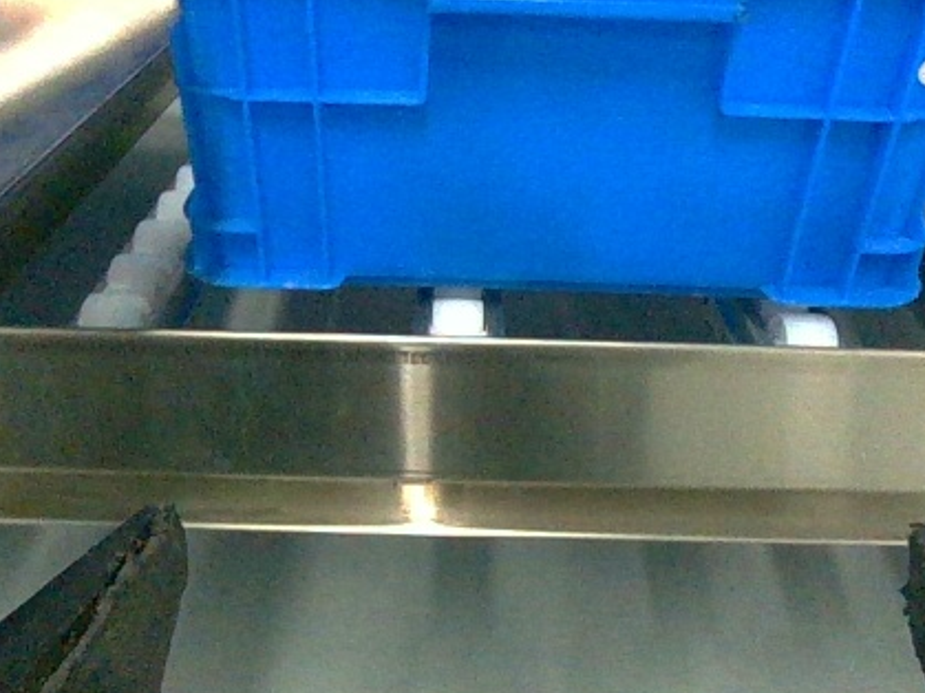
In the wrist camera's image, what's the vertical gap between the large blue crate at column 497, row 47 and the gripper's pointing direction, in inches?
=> 0.3 inches up.
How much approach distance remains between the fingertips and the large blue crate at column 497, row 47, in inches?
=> Approximately 9.5 inches.
